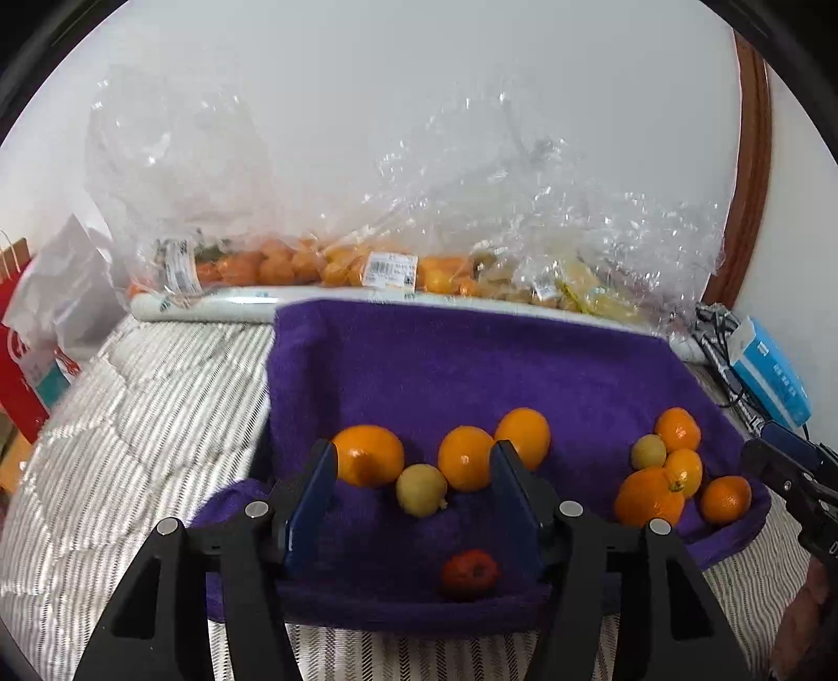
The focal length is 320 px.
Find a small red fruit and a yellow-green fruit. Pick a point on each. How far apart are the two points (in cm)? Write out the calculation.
Small red fruit: pixel (469, 574), depth ~ 10.9 cm
Yellow-green fruit: pixel (422, 490), depth ~ 14.1 cm
Difference in the image plane ~ 3.2 cm
Depth difference = 14.1 - 10.9 = 3.2 cm
Straight-line distance = sqrt(difference in the image plane**2 + depth difference**2) = sqrt(3.2**2 + 3.2**2) = 4.5 cm
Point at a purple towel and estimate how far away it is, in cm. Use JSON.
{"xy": [472, 367], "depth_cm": 23.8}
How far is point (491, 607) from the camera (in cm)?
8.9
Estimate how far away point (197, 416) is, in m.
0.182
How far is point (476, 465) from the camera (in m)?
0.148
